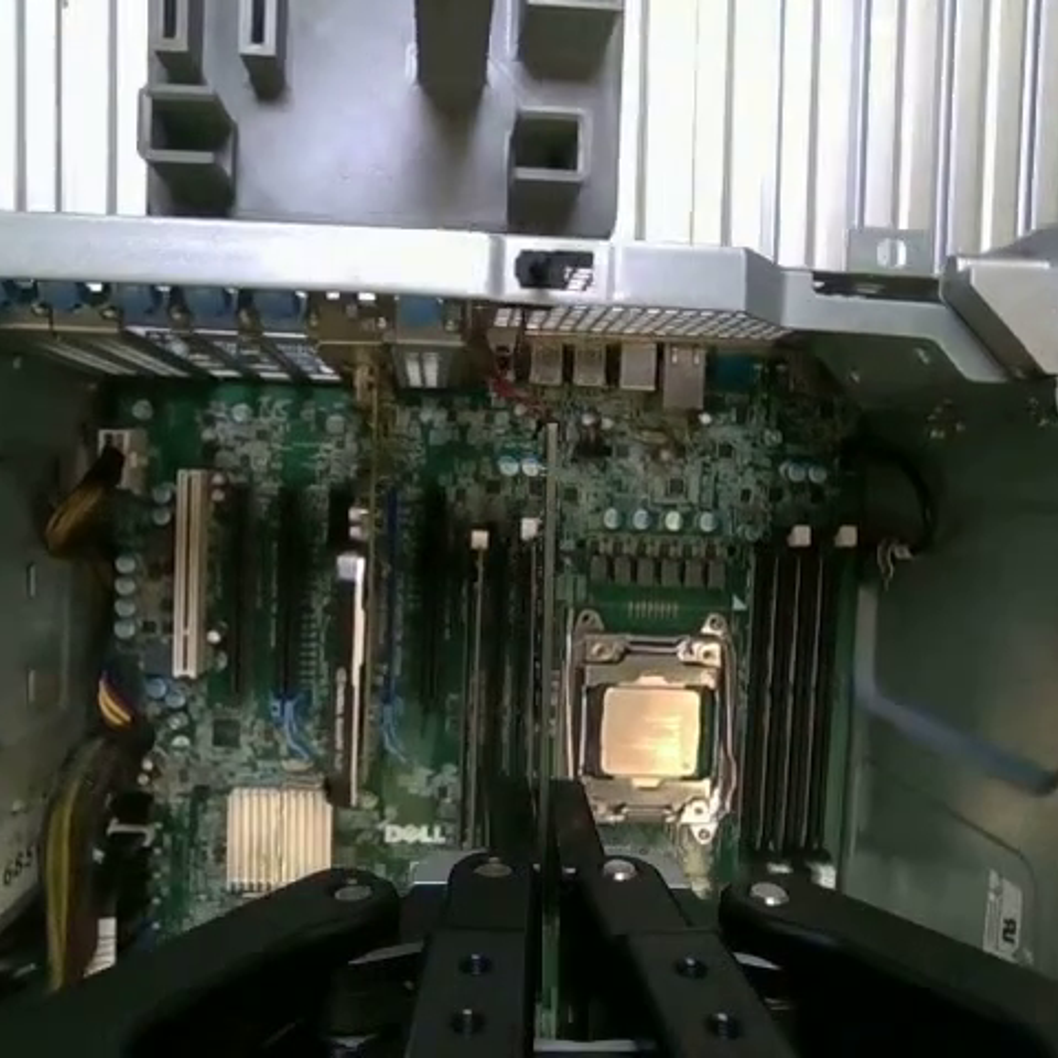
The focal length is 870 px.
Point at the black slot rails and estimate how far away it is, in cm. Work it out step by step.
Position in the image: (801, 684)
Edge pixels: (748, 694), (831, 702)
Apparent size = √((831 − 748)² + (702 − 694)²) = 83 px
Real size ≈ 3.8 cm
Distance from the camera = focal length × real size / apparent size = 870 × 3.8 / 83 = 39.8 cm
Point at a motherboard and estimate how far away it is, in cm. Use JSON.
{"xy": [713, 472], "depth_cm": 37.7}
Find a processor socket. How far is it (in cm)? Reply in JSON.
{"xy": [651, 728], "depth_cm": 37.4}
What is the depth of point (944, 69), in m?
0.396
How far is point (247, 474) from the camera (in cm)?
36.9
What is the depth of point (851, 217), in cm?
39.5
